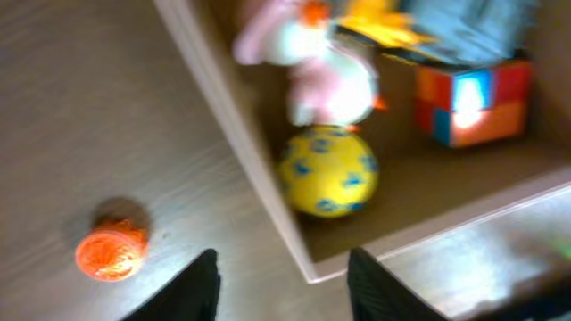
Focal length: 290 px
Prompt: Which vertical edge of the picture, left or right, is furthest from the toy located at (473,101)?
Response: left

Prompt: Seen through the back of a slide of this image, which side holds the toy located at (473,101), right or left?
Response: left

